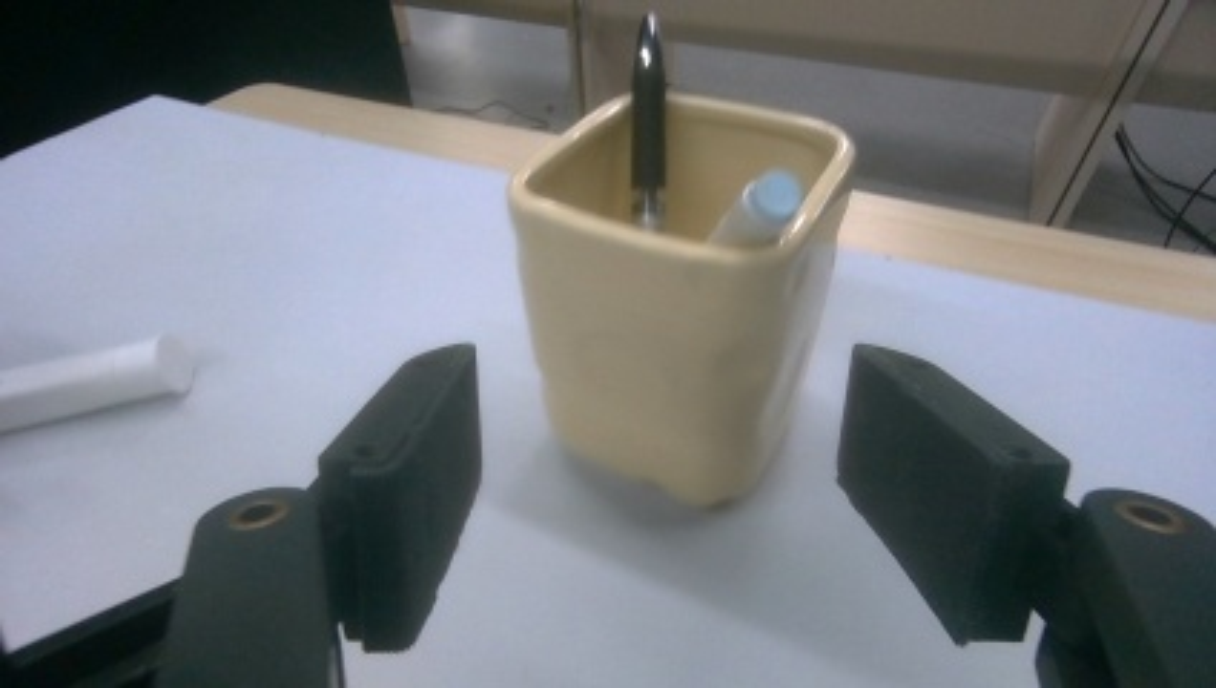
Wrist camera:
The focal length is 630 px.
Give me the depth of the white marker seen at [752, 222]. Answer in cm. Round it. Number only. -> 14
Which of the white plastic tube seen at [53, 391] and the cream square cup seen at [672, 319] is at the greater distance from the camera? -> white plastic tube
